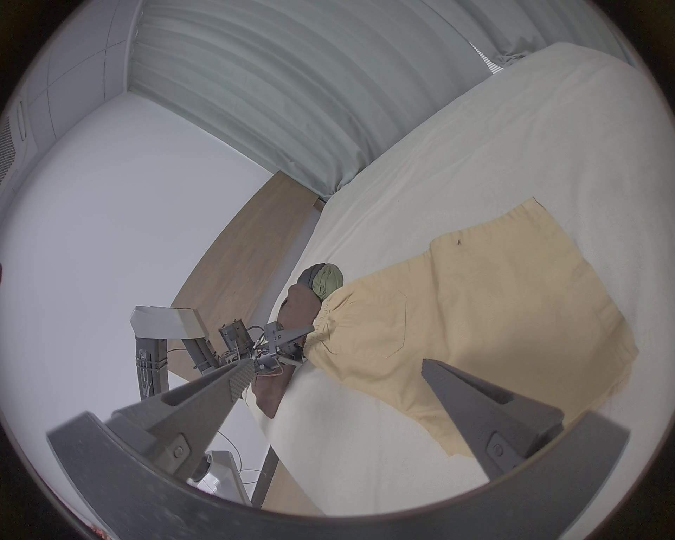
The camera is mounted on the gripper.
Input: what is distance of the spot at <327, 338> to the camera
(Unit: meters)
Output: About 0.376 m from the camera.
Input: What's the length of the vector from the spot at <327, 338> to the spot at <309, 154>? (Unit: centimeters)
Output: About 128.5 cm.
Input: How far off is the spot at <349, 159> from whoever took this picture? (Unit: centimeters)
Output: The spot at <349, 159> sits about 112.6 cm away.
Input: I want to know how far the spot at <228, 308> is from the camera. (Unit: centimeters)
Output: That's 85.6 cm.
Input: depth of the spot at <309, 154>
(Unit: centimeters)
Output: It's roughly 118.0 cm from the lens.
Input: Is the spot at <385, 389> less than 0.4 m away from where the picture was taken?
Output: yes
